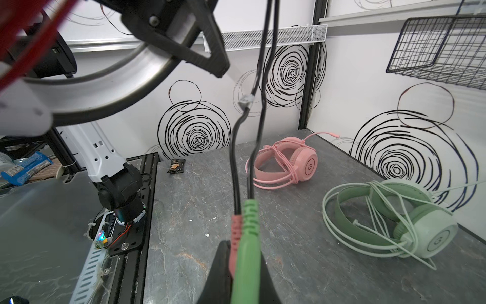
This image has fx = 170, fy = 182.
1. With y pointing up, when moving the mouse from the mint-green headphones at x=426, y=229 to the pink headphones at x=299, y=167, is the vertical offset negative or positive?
positive
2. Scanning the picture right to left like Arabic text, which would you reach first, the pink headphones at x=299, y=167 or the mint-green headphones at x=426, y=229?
the mint-green headphones
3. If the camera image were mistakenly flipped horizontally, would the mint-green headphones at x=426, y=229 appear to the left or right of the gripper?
left
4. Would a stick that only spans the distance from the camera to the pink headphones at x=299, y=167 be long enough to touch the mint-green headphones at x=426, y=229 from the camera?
yes
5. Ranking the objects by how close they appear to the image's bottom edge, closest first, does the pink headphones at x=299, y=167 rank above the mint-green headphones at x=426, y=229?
no
